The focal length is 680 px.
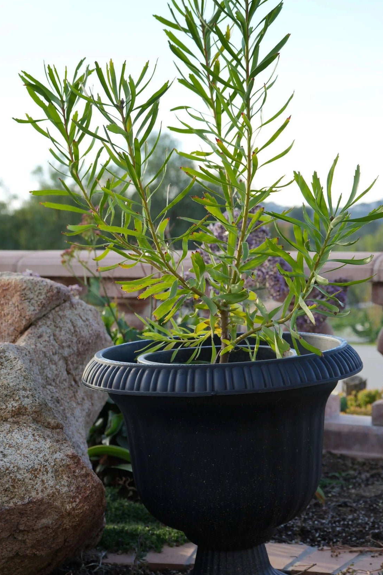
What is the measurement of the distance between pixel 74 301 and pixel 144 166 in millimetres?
1014

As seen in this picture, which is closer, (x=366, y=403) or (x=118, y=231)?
(x=118, y=231)

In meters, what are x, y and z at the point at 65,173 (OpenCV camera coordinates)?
(-0.36, -0.32, 1.92)

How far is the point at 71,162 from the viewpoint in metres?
1.87

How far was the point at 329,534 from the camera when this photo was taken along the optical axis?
284cm

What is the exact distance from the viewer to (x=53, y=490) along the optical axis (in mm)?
1871

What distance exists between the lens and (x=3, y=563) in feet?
6.10

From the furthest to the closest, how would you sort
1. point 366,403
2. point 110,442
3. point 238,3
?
point 366,403 > point 110,442 > point 238,3

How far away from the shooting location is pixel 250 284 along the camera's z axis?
11.6ft

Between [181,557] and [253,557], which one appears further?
[181,557]

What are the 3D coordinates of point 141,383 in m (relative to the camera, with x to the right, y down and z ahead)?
(-0.13, 0.25, 1.79)

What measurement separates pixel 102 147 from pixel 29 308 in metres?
0.93

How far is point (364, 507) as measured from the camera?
3.09 meters

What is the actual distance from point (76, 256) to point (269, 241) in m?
2.34

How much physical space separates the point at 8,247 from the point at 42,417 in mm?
33112

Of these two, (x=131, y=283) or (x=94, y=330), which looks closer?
(x=131, y=283)

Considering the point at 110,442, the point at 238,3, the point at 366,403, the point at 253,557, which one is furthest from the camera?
the point at 366,403

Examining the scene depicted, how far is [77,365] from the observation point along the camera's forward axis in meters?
2.58

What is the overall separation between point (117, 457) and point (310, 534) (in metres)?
0.92

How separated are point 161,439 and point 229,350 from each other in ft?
1.03

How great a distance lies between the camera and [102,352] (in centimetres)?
212

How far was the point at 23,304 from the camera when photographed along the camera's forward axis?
2563 mm

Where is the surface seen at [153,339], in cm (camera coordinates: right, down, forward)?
(-11, 16, 204)
